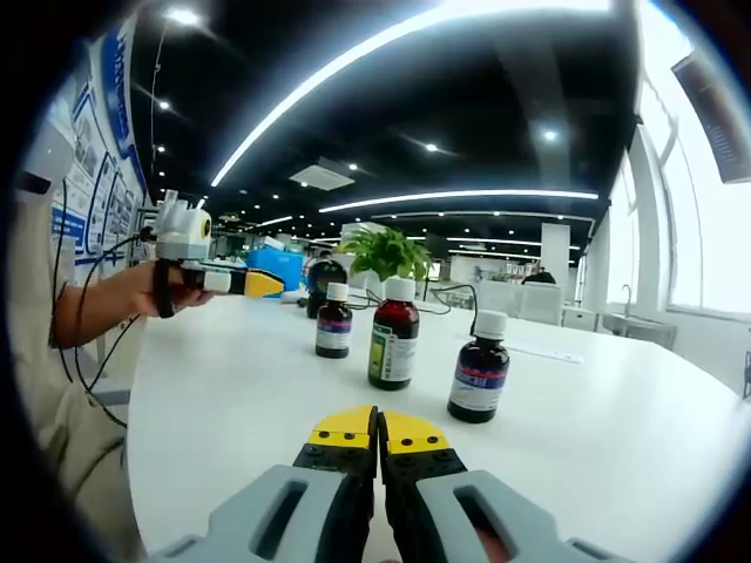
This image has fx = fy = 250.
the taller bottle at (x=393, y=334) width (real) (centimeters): 4.5
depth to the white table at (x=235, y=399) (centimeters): 17.2
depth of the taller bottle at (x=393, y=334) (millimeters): 239
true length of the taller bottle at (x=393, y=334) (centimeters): 11.6
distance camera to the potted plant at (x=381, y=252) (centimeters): 97.2
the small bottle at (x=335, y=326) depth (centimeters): 31.2
